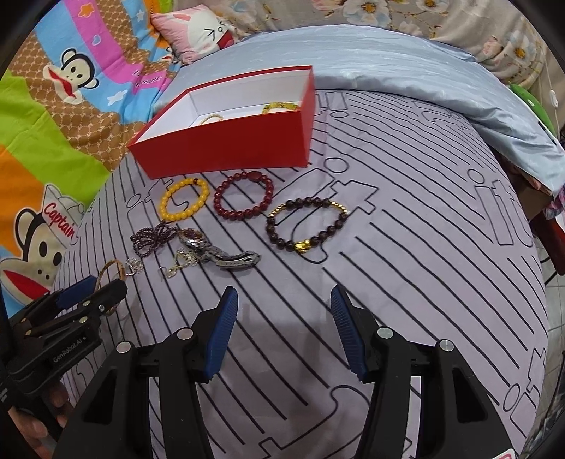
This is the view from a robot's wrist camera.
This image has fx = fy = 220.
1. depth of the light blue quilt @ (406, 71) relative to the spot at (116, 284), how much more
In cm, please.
about 16.1 centimetres
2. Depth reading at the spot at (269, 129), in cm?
about 18.4 centimetres
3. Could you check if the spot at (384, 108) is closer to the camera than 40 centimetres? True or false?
true
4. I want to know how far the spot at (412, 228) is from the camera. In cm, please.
about 16.3 centimetres
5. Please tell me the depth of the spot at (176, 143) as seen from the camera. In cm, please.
about 20.7 centimetres
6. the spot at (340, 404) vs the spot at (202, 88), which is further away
the spot at (202, 88)
